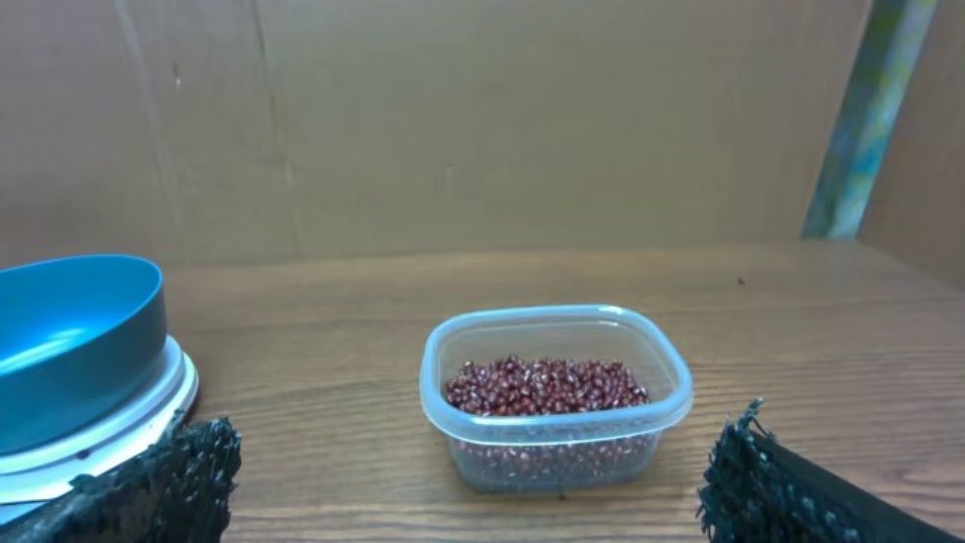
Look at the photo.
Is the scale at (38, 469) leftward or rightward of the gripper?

Left, I think.

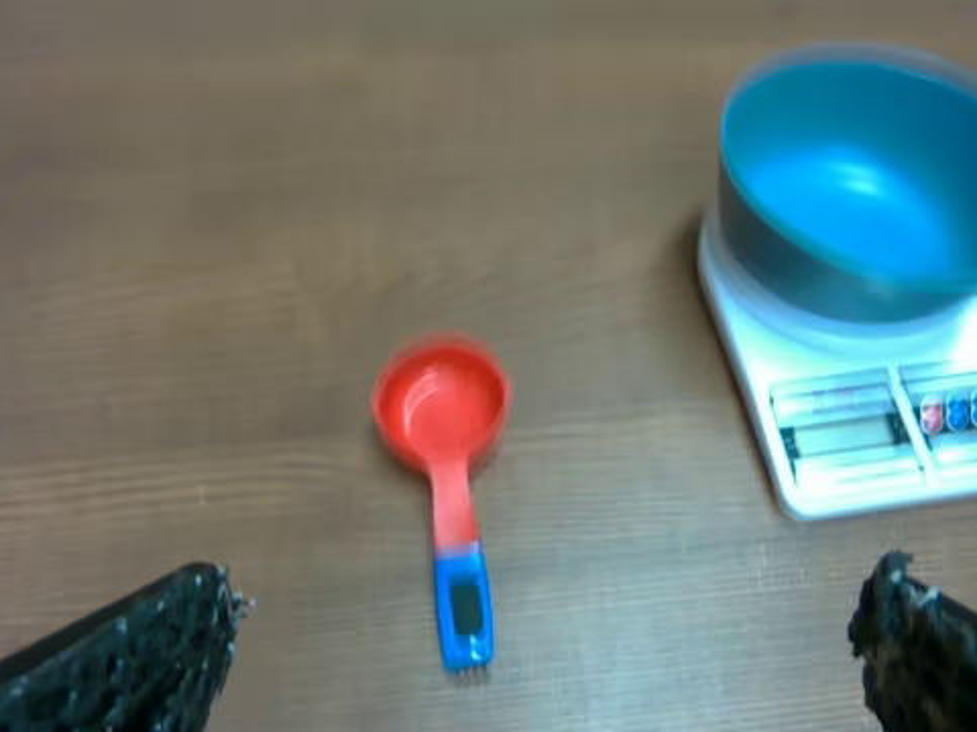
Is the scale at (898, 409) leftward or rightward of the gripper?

Right, I think.

